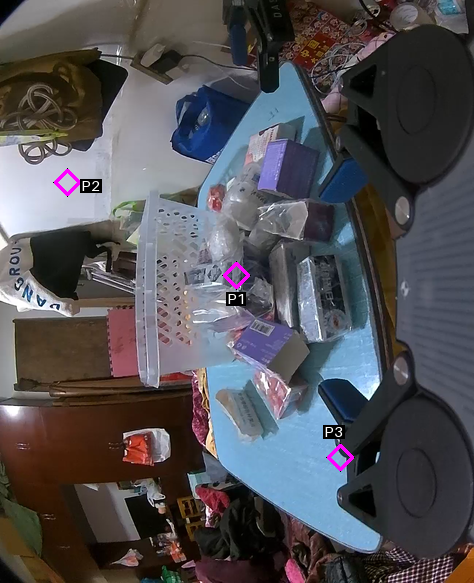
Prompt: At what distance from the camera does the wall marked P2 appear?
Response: about 34.1 in

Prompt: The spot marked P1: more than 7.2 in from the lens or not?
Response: yes

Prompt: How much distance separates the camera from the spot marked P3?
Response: about 7.8 in

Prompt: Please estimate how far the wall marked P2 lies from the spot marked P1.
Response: about 43.3 in

